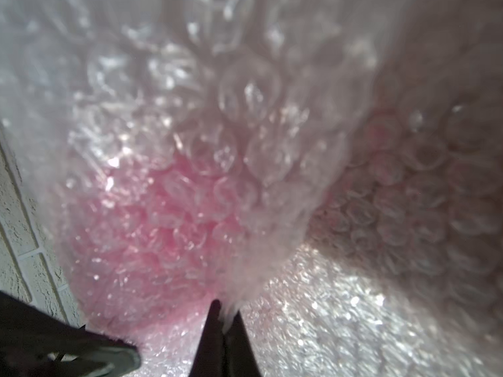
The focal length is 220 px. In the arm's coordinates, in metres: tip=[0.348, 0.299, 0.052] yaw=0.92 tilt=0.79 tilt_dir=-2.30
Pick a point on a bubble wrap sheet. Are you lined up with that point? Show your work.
Bubble wrap sheet: pixel (442, 263)
Going straight down, the gripper lands at: (274, 269)
Gap right in the picture ≈ 0.056 m
Gap up in the picture ≈ 0.037 m
Picture right, in the arm's axes = (cos(yaw), sin(yaw)) = (cos(0.92), sin(0.92)) = (0.606, 0.796)
Picture up, in the arm's axes = (-sin(yaw), cos(yaw)) = (-0.796, 0.606)
Move = gap right × picture right + gap up × picture up = 0.056 × (0.606, 0.796) + 0.037 × (-0.796, 0.606) = (0.004, 0.067) m
Goal = tip + move = (0.348, 0.299) + (0.004, 0.067) = (0.352, 0.366) m
Length of the move = √(0.004² + 0.067²) = 0.067 m
Lined up (within 0.02 m)? 0.067 ≥ 0.02, so no
